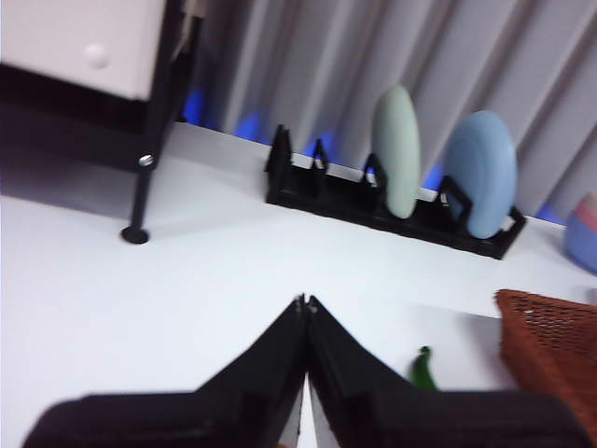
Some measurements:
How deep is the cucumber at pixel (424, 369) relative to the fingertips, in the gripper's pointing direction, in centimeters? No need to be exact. Around 21 cm forward.
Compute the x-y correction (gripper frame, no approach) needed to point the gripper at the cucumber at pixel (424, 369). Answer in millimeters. It's 112 mm to the right and 195 mm down in the gripper's frame.
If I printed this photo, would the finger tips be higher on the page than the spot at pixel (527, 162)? No.
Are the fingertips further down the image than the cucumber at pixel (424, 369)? No.
